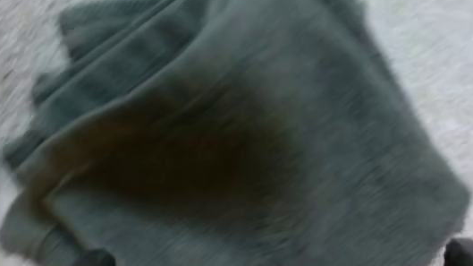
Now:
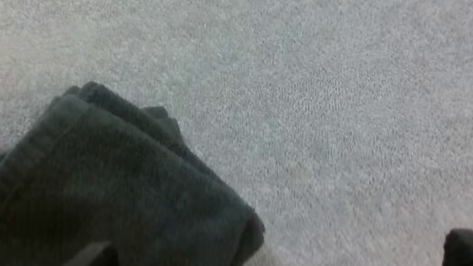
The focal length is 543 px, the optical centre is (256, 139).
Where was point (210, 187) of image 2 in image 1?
[421, 140]
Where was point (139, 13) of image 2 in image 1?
out of view
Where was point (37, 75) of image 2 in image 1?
out of view
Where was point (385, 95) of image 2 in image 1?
out of view
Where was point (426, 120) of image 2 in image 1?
out of view
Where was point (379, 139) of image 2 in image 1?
out of view
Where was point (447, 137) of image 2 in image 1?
out of view
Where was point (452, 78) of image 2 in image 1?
out of view
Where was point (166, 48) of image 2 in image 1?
out of view
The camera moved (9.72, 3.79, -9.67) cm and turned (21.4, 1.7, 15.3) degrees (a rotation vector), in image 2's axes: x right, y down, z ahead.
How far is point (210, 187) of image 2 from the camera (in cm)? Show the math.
In image 1: (421, 140)
Lens distortion: small
Corrected for the turn = (421, 140) rotated by (-21.4, -1.7, -15.3) degrees = (435, 304)
Disparity in x = 435 - 210 = 225 px
Pixels from centre = 435 - 256 = 179 px
Depth = (focal length * move right - pixels from centre * move ahead) / disparity = (543 * 9.72 - 179 * (-9.67)) / 225 = (5277.96 - (-1730.93)) / 225 = 7008.89 / 225 = 31.2 cm
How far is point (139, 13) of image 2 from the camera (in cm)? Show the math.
In image 1: out of view, so can't triangulate
Depth: about 40.4 cm
